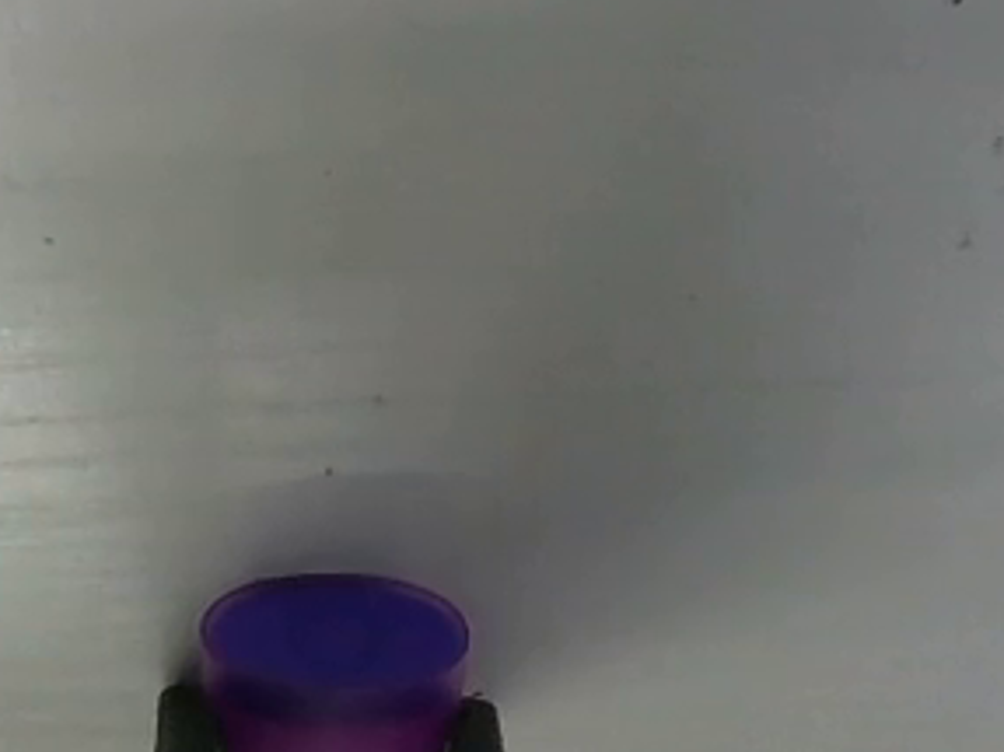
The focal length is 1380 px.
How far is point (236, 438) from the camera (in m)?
0.124
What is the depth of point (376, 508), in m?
0.132
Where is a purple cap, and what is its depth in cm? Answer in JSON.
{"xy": [327, 669], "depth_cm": 13.1}
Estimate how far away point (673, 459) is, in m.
0.131
